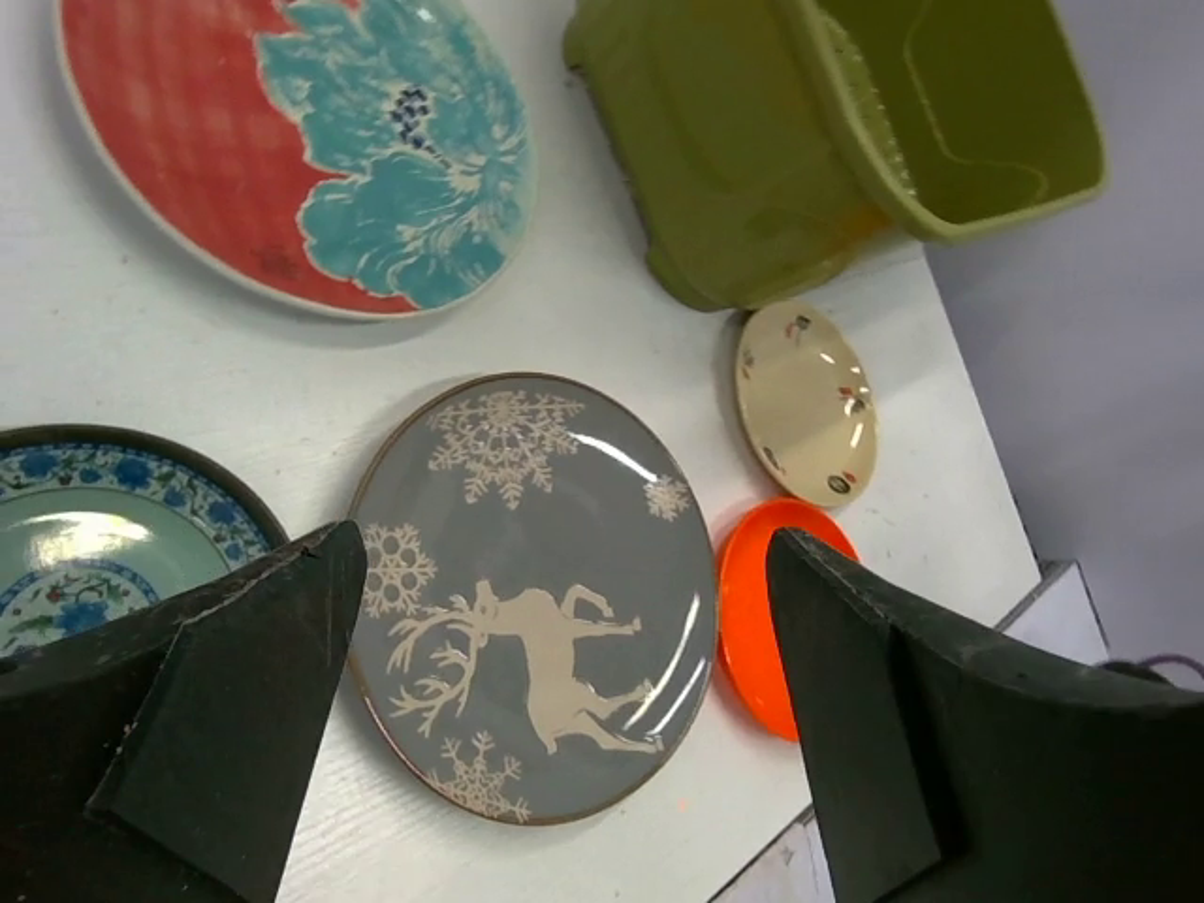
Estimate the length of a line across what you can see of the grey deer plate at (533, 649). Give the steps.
True span ≈ 21.0 cm
Edge pixels: (534, 375), (534, 823)
Span in pixels = 823 - 375 = 448 px
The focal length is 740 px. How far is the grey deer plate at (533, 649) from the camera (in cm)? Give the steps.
Depth = focal length × true span / span in pixels = 740 × 21.0 / 448 = 34.7 cm
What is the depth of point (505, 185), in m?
0.397
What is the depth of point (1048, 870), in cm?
6.3
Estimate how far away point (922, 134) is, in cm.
65.0
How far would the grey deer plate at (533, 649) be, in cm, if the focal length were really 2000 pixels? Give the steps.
Depth = focal length × true span / span in pixels = 2000 × 21.0 / 448 = 93.8 cm
